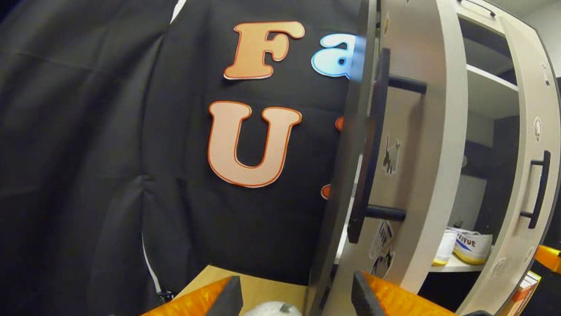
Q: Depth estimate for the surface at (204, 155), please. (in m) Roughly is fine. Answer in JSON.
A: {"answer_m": 0.80}
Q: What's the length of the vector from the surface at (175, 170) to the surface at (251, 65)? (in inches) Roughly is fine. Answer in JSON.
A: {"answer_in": 20}
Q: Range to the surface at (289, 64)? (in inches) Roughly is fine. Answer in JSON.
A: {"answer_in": 30}
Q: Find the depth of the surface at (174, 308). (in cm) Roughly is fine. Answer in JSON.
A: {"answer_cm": 9}
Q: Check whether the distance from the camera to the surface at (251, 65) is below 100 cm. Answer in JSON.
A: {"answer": true}
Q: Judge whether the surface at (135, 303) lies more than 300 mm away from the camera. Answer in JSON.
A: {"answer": true}
